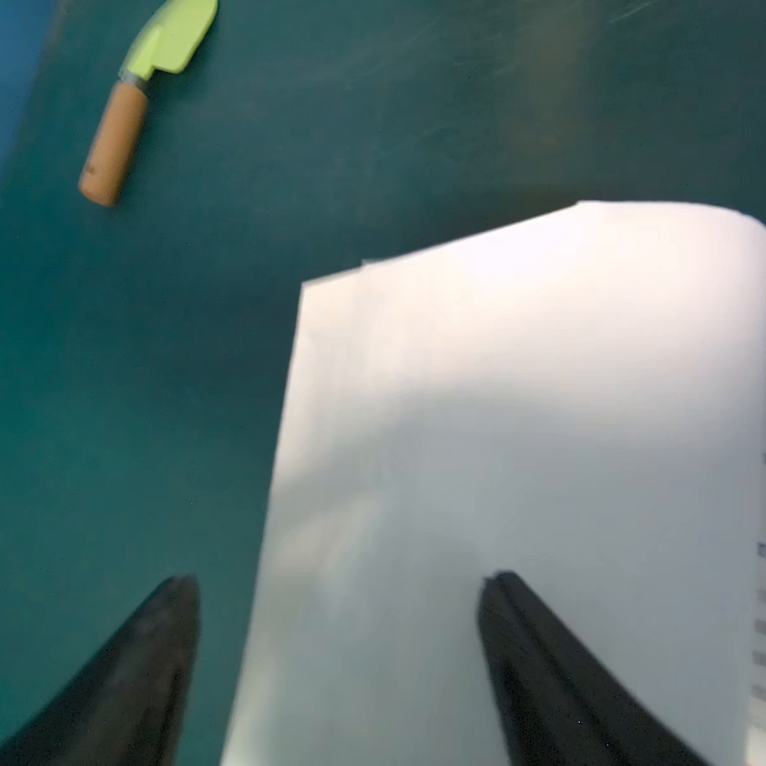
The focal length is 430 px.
Starting from the current fingertip position, how should the arm move in the gripper frame to reach the green trowel seen at (119, 138)? Answer in a sentence.

My fingers reach the green trowel seen at (119, 138) once I move 156mm left, 86mm up and 284mm forward.

